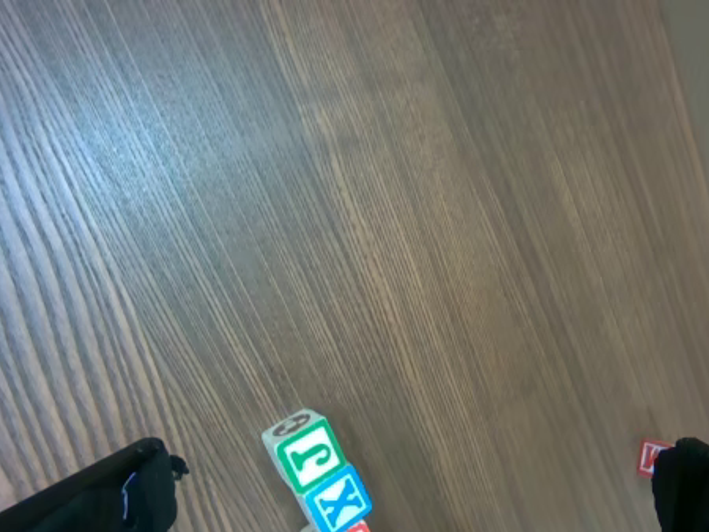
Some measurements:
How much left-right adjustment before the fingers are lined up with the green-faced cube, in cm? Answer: 6.1 centimetres left
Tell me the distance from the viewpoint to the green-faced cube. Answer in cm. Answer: 25.7 centimetres
